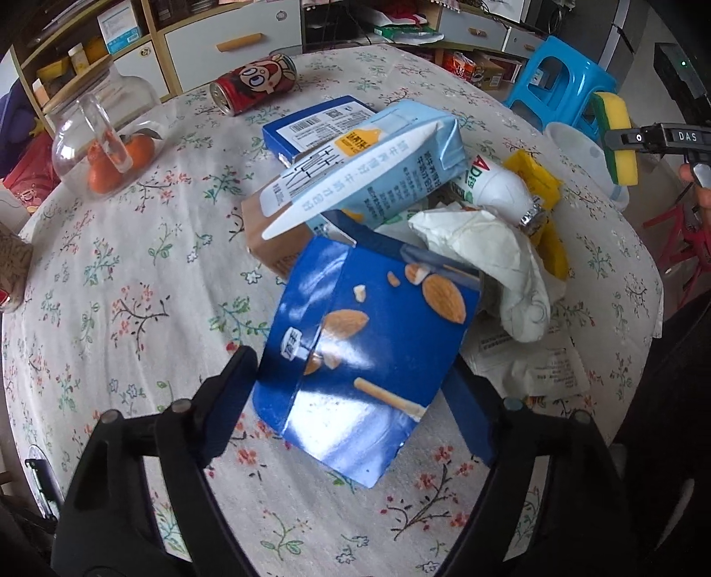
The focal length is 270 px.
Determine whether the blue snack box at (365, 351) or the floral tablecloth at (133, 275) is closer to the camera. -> The blue snack box
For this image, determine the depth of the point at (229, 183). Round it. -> 19 cm
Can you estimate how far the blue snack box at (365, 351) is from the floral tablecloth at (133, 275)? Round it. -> 17 cm
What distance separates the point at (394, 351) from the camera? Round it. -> 9 cm
